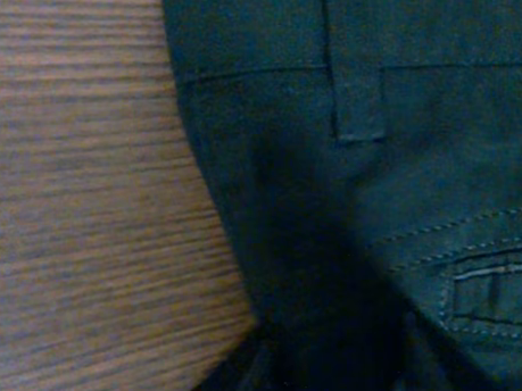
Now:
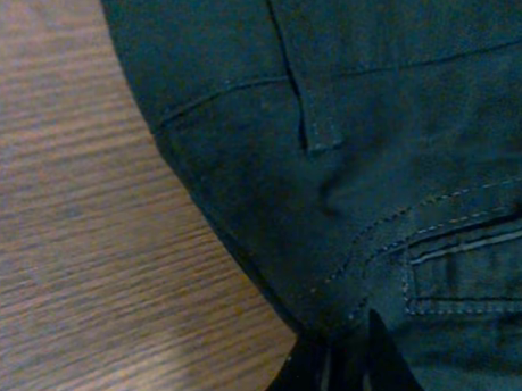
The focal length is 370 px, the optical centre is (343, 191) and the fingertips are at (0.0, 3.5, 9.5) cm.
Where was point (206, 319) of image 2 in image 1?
[208, 315]
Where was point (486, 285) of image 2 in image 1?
out of view
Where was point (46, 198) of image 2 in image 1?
[38, 141]
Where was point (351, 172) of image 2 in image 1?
[389, 169]
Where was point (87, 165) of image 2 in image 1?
[95, 109]
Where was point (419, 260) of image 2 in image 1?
[462, 276]
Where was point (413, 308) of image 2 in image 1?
[448, 324]
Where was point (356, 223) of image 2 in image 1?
[390, 226]
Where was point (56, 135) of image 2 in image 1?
[62, 67]
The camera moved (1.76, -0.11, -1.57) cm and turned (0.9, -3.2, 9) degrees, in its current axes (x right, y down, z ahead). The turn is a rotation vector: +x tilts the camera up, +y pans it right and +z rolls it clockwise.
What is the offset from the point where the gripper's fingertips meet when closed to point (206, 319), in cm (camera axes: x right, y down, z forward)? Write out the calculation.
Same point in image 1: (208, 315)
Lens distortion: small
With the camera's turn undone = (208, 315) rotated by (-0.9, 3.2, -9) degrees = (251, 337)
Disparity in x = 251 - 206 = 45 px
Pixels from centre = 251 - 343 = -92 px
Depth = (focal length · move right - pixels from centre · move ahead) / disparity = (370 · 1.76 - (-92) · (-1.57)) / 45 = (651.2 - 144.44) / 45 = 506.76 / 45 = 11.3 cm
Right of the camera = (x - centre x) · depth / focal length = (206 - 343) · 11.3 / 370 = -4.2 cm
Down from the camera = (y - centre y) · depth / focal length = (319 - 191) · 11.3 / 370 = 3.9 cm
Offset = (right, down, depth) - fingertips = (-4.2, 3.9, 11.3) - (0.0, 3.5, 9.5) = (-4.2, 0.4, 1.8) cm
Between the fingers? maybe
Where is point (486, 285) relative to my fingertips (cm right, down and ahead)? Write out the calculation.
Same point in image 1: out of view, so can't triangulate
Depth by eye ≈ 13.6 cm
Right of the camera = (x - centre x) · depth / focal length = (486 - 343) · 13.6 / 370 = 5.3 cm
Down from the camera = (y - centre y) · depth / focal length = (285 - 191) · 13.6 / 370 = 3.5 cm
Offset = (right, down, depth) - fingertips = (5.3, 3.5, 13.6) - (0.0, 3.5, 9.5) = (5.3, 0.0, 4.1) cm
Between the fingers? no
